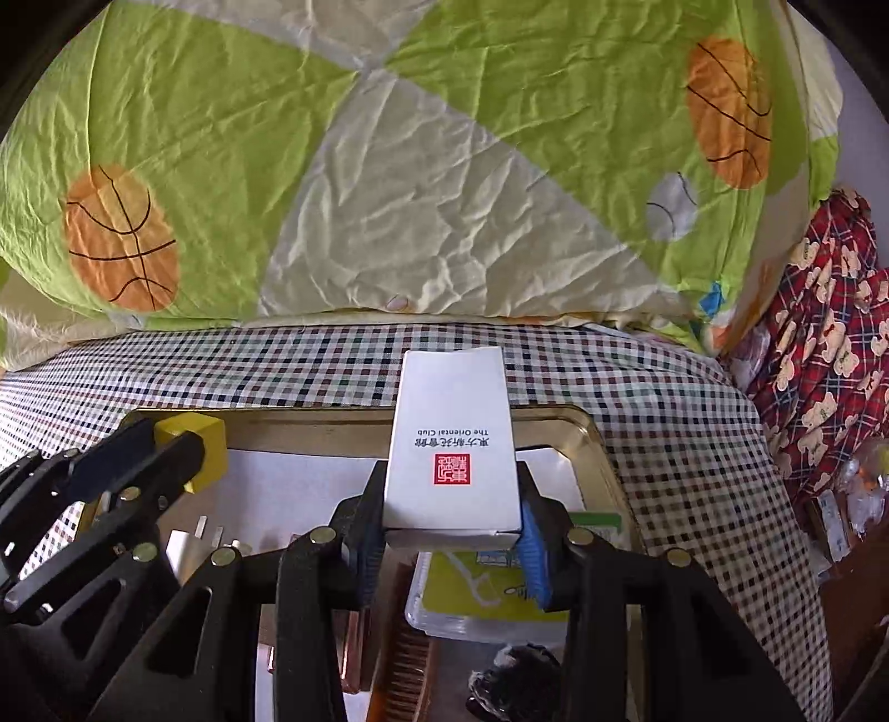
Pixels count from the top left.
> How wide must the gripper open to fit around the white carton?
[A] 2.3 cm [B] 4.0 cm
[B] 4.0 cm
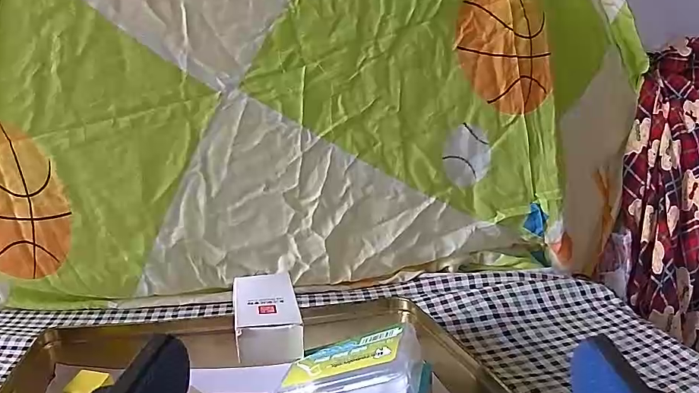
> How wide must the gripper open to fit around the white box at column 269, row 333?
[A] 6.1 cm [B] 4.0 cm
[B] 4.0 cm
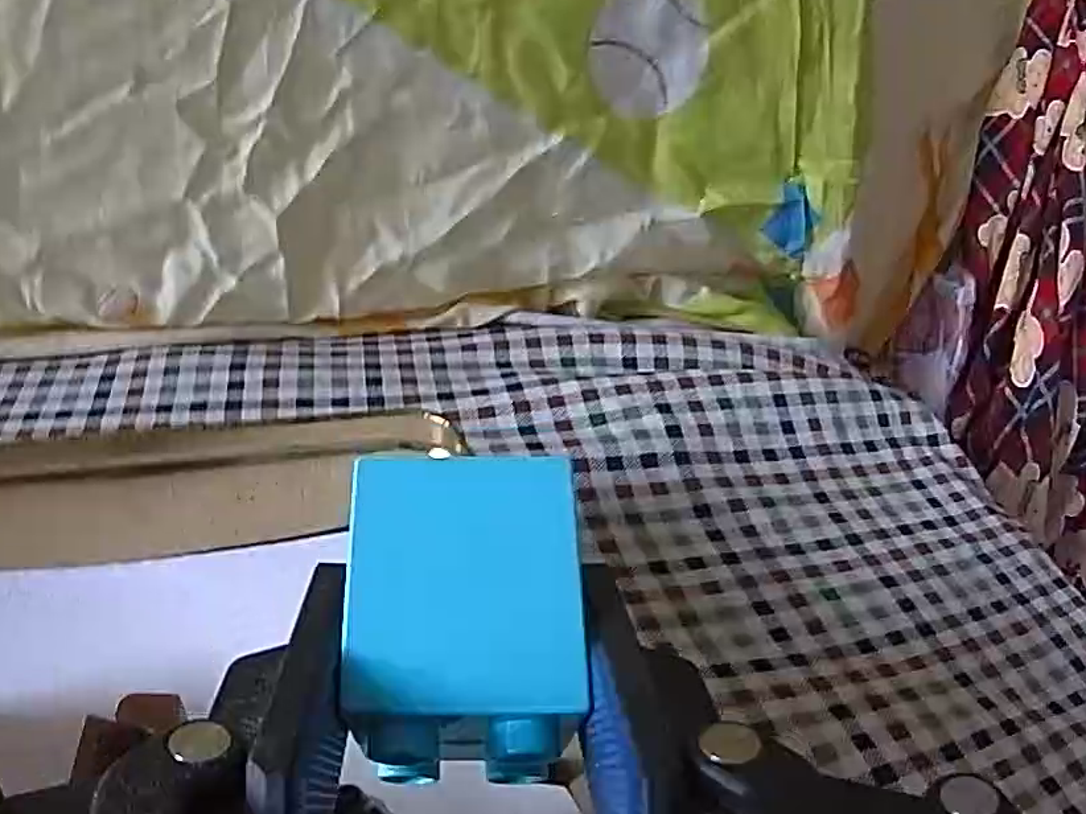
> How wide must the gripper open to fit around the blue block at column 464, row 609?
[A] 2.0 cm [B] 3.1 cm
[B] 3.1 cm
